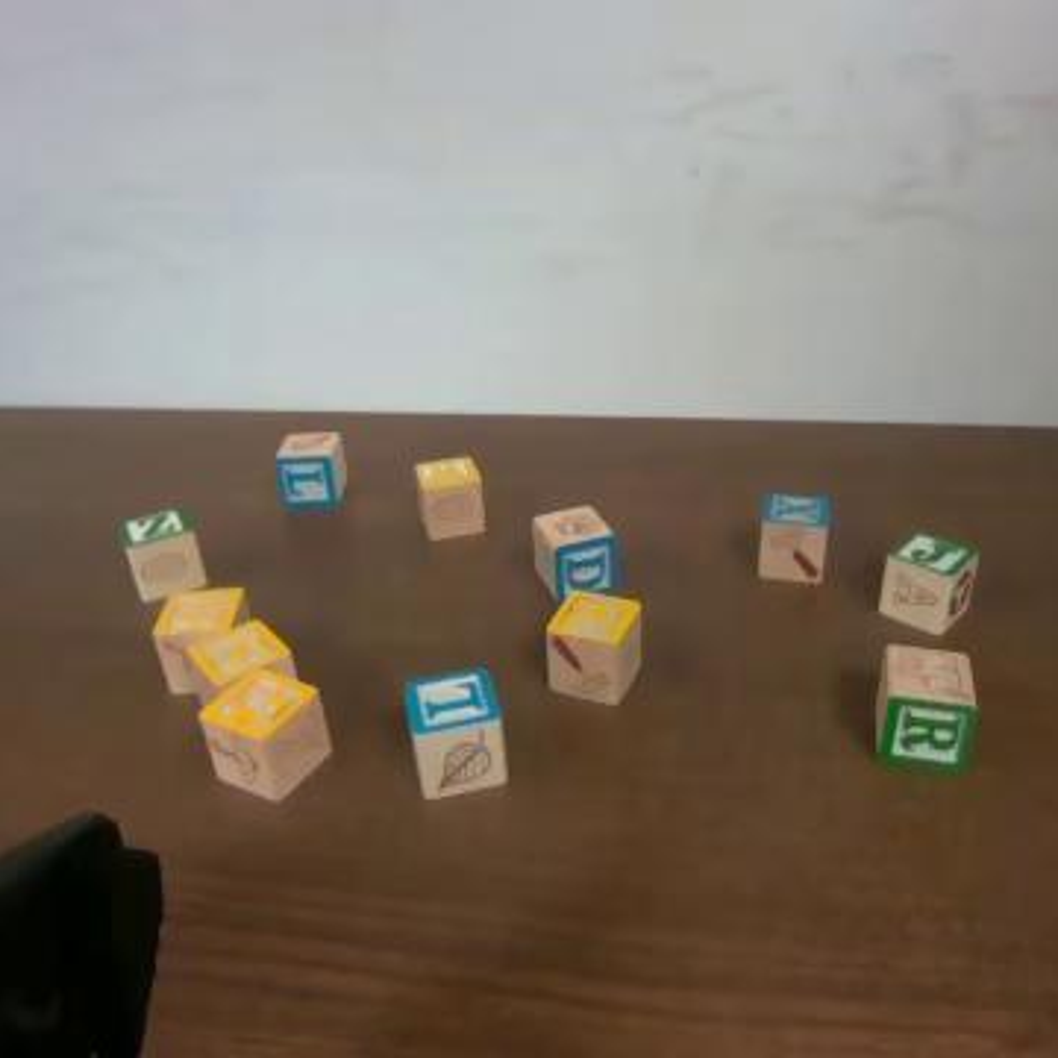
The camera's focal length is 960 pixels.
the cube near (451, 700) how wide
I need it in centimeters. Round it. ~3cm
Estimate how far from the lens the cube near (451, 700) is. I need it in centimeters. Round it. ~33cm
